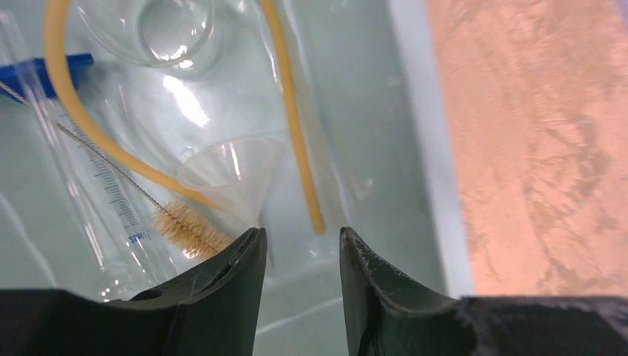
the surface at 563,19 depth from viewpoint: 26.4 cm
the surface at 38,79 camera distance: 15.5 cm
larger camera distance the surface at 416,130 or the surface at 504,281: The surface at 504,281
camera depth of the surface at 224,199: 22.9 cm
d(the surface at 504,281, the surface at 292,73): 28.4 cm
range to the surface at 292,73: 21.9 cm
